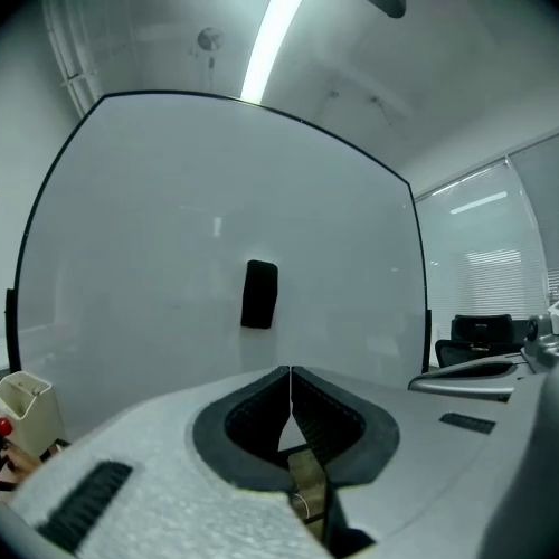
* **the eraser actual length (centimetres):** 10.8
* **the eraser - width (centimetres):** 5.4
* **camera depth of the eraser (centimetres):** 26.4
